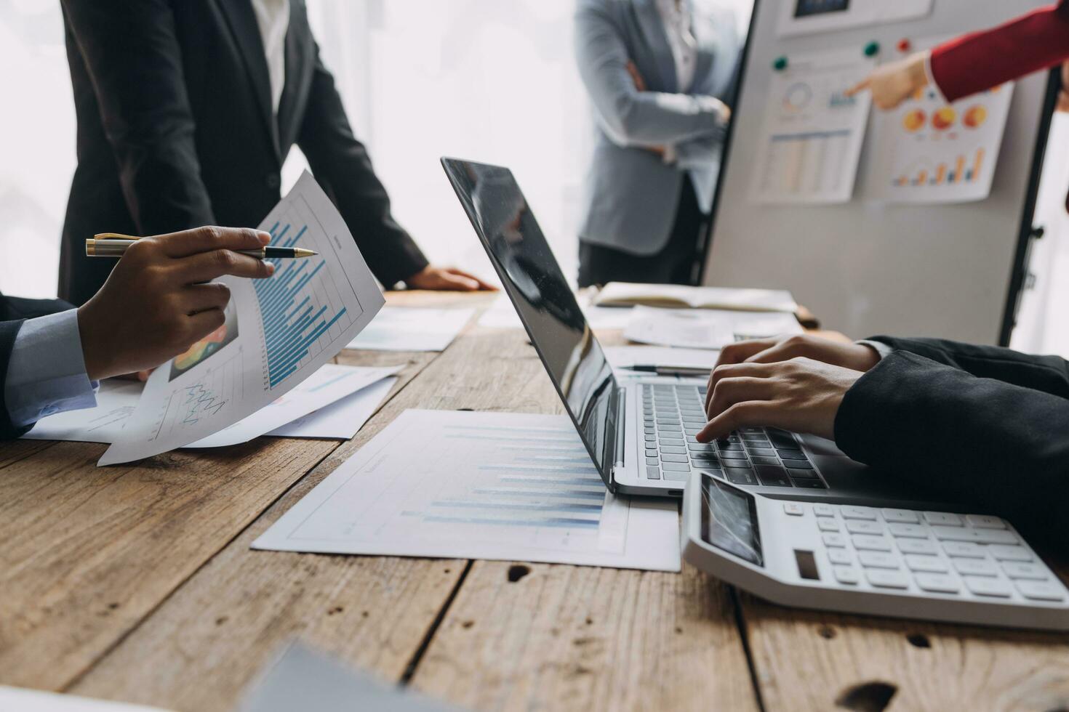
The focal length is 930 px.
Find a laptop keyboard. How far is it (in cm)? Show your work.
Location: (721, 454)
Endpoints: (643, 420), (825, 486)
Apparent size = √((825 - 643)² + (486 - 420)²) = 194 px
Real size ≈ 13.1 cm
Depth = focal length × real size / apparent size = 930 × 13.1 / 194 = 62.8 cm
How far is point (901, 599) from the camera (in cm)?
44.2
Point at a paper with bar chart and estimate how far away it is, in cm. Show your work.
Location: (477, 496)
Endpoints: (300, 500), (675, 509)
Apparent size = √((675 - 300)² + (509 - 500)²) = 375 px
Real size ≈ 22.4 cm
Depth = focal length × real size / apparent size = 930 × 22.4 / 375 = 55.6 cm
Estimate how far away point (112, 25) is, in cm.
101.4
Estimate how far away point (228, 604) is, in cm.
44.7
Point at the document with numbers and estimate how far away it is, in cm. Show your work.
Location: (261, 332)
Endpoints: (102, 464), (350, 236)
Apparent size = √((350 - 102)² + (464 - 236)²) = 337 px
Real size ≈ 24.6 cm
Depth = focal length × real size / apparent size = 930 × 24.6 / 337 = 67.9 cm
